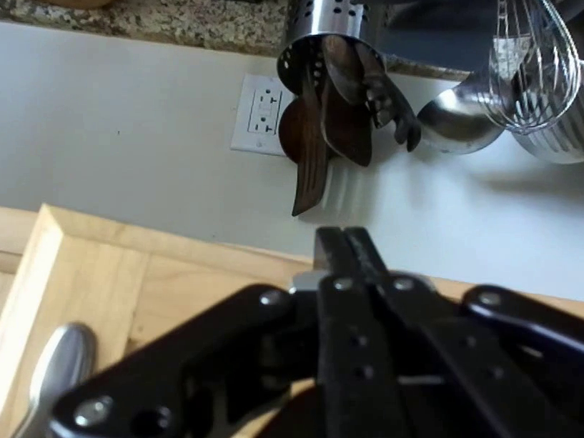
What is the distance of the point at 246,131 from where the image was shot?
24.94 inches

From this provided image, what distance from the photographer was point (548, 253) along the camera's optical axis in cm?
59.8

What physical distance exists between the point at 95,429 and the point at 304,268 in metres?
0.161

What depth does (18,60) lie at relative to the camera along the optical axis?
66.1 centimetres

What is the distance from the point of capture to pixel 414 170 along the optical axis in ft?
2.055

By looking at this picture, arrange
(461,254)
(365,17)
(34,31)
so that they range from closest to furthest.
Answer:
(365,17) → (461,254) → (34,31)

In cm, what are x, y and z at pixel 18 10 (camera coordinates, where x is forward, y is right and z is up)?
(67.0, -36.3, 27.7)

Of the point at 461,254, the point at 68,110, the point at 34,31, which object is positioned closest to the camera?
the point at 461,254

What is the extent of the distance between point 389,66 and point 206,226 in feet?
1.023

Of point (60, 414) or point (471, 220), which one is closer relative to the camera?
point (60, 414)

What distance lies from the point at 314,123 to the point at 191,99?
0.184m

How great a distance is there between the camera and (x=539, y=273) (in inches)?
23.24

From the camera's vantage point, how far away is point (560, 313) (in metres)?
0.122

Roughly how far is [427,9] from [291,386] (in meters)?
0.374

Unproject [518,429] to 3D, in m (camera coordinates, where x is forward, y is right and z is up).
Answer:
(0.077, 0.032, -0.030)

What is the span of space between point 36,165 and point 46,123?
59 millimetres

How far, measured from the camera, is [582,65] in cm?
45.7

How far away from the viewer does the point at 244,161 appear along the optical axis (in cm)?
62.3

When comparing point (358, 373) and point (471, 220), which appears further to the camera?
point (471, 220)

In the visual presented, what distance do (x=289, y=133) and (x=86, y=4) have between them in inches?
12.84

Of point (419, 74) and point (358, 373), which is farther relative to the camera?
point (419, 74)

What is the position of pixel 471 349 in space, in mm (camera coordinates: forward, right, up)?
(99, 33, -24)

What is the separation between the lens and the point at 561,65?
1.520 ft
